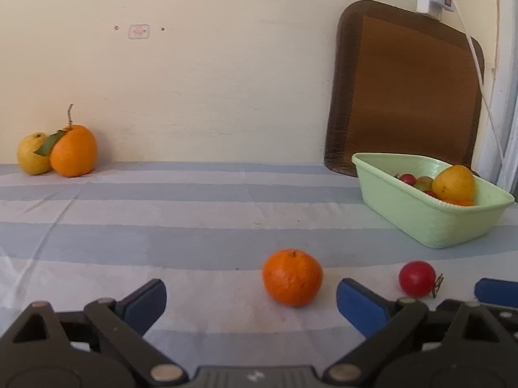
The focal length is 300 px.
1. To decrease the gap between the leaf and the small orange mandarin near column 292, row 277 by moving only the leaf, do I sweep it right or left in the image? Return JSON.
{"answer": "right"}
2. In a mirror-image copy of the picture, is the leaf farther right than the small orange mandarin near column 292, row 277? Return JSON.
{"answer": "yes"}
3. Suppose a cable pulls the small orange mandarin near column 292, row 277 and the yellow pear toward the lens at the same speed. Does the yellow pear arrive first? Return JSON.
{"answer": "no"}
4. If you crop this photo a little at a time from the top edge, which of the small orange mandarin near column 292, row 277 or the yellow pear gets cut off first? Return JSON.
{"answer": "the yellow pear"}
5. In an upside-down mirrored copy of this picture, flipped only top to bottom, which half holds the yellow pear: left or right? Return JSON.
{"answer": "left"}
